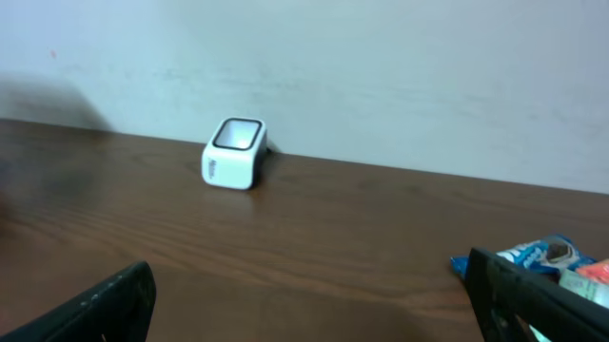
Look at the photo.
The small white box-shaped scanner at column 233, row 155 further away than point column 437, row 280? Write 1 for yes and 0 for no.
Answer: 1
